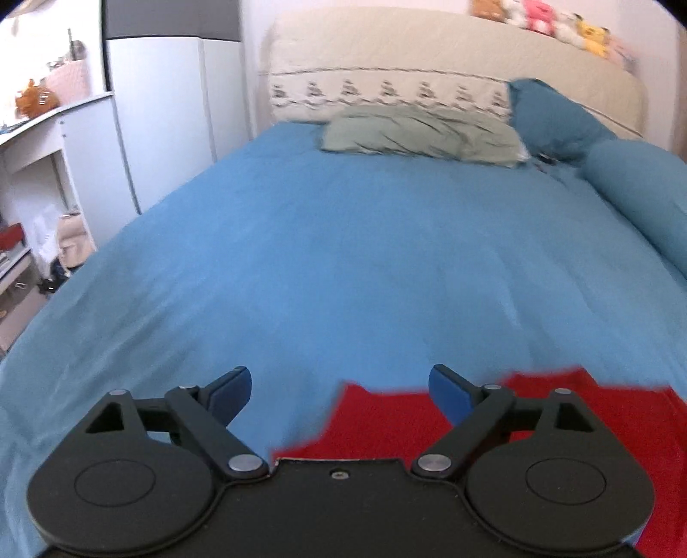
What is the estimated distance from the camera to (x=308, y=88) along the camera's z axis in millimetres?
1126

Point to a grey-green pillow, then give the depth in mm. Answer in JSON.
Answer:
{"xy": [421, 137], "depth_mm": 823}

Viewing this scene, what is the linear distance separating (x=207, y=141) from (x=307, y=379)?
1065mm

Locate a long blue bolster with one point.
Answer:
(644, 198)

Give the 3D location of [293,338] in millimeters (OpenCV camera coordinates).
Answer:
(-46, 40, 308)

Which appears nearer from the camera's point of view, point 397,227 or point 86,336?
point 86,336

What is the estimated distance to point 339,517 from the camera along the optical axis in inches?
1.83

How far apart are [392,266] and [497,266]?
14.9 centimetres

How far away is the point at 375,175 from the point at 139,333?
1.912 ft

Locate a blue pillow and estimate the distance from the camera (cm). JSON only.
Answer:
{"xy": [554, 116], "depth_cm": 84.6}

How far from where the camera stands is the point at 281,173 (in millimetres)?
701

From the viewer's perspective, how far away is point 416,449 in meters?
0.211

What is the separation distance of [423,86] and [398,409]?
1260 millimetres

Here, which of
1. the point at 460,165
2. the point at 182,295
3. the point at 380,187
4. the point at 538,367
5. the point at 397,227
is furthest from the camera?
the point at 460,165

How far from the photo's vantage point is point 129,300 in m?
0.347

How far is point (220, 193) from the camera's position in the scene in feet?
1.991

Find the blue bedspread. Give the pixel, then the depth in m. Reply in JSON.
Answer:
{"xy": [344, 258], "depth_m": 0.417}

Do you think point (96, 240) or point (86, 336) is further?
point (96, 240)

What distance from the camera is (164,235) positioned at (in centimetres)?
47.6

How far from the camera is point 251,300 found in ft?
1.156

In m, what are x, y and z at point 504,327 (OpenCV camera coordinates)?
(0.175, 0.032, 0.311)

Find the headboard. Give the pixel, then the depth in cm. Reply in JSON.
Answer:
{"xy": [430, 56], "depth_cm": 97.5}
